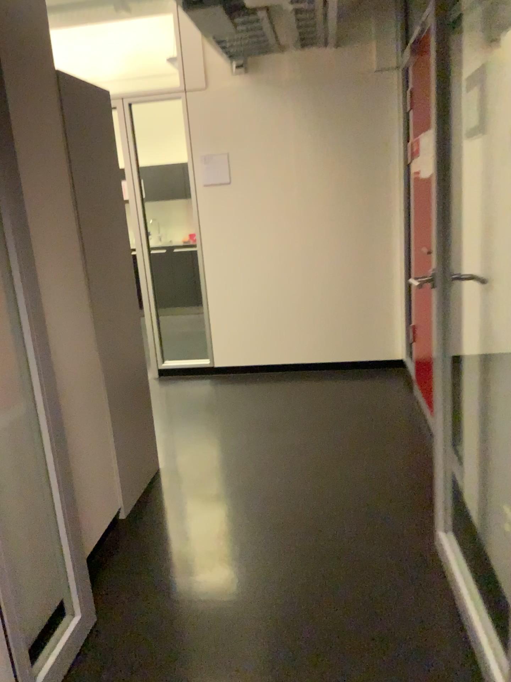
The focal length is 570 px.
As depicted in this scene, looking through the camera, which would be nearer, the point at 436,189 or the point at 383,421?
the point at 436,189

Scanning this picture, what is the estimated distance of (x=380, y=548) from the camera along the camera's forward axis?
219 centimetres

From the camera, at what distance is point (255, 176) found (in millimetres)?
4203

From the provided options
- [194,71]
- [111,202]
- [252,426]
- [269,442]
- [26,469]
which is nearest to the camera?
[26,469]

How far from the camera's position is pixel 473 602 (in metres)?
1.74

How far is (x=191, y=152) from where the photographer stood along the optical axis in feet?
13.8

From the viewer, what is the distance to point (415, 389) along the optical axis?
3498mm

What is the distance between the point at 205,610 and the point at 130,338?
1289 millimetres

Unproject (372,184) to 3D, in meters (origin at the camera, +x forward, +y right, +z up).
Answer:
(4.11, 0.85, 1.08)

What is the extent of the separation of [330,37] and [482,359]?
9.01 ft

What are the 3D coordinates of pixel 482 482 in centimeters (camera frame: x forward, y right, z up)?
(202, 81, -53)

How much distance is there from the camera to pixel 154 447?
3.00 m

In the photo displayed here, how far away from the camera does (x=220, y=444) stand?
3.26 metres

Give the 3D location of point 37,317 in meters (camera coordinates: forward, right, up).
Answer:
(1.67, -0.64, 0.05)

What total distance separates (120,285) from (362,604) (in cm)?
166

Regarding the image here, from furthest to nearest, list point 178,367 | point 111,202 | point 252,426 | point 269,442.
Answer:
1. point 178,367
2. point 252,426
3. point 269,442
4. point 111,202

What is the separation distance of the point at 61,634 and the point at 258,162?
331 centimetres

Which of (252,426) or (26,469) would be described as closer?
(26,469)

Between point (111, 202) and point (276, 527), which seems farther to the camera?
point (111, 202)

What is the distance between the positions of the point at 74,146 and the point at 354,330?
2678 millimetres

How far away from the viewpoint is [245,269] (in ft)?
14.4

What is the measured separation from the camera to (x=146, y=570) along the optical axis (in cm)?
218

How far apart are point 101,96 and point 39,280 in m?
1.10
